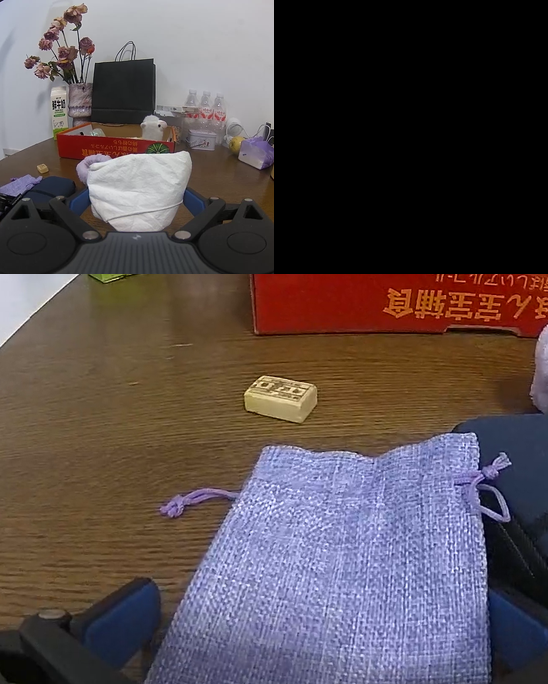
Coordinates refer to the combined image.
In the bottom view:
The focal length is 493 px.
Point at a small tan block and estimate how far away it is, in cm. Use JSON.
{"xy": [281, 398], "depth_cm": 23.6}
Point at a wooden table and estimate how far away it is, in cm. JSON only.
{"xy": [59, 424], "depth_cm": 24.1}
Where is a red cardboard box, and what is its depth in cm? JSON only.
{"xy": [448, 285], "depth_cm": 30.2}
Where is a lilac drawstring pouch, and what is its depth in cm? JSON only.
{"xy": [342, 555], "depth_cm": 15.9}
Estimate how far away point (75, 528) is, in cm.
18.2
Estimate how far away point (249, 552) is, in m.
0.16
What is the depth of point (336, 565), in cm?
15.5
